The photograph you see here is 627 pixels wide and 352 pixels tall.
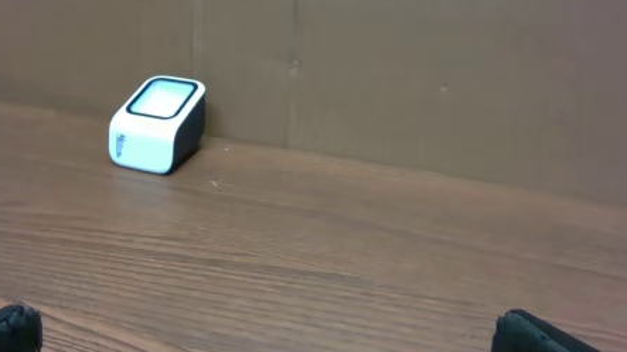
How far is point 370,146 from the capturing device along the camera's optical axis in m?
0.625

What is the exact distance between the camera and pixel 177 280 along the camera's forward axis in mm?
379

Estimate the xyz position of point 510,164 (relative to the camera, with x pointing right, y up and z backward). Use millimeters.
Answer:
(244, 15, -594)

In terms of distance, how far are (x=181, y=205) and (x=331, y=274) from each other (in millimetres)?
185

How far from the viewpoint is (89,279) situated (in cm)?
36.9

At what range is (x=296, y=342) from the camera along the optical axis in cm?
33.4

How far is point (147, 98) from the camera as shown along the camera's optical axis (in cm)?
56.5

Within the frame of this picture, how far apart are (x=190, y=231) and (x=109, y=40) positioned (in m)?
0.375

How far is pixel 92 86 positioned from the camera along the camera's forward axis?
0.694 m

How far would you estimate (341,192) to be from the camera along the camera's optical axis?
0.544 metres

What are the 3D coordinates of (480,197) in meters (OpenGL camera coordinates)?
(0.199, -0.025, -0.570)

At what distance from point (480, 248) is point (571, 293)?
0.275ft

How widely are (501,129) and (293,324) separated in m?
0.376

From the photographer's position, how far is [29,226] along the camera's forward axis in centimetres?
42.4

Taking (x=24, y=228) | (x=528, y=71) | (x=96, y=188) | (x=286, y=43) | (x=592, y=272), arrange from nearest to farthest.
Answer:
(x=24, y=228) → (x=592, y=272) → (x=96, y=188) → (x=528, y=71) → (x=286, y=43)

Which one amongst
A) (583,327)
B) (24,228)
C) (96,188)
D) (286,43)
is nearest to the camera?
(583,327)

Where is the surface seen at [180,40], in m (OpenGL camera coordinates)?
(-0.186, 0.190, -0.623)

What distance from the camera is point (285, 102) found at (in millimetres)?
626

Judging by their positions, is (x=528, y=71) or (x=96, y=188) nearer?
(x=96, y=188)

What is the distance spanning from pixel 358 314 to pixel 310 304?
38 millimetres

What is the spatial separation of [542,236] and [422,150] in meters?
0.178

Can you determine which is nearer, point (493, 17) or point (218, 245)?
point (218, 245)
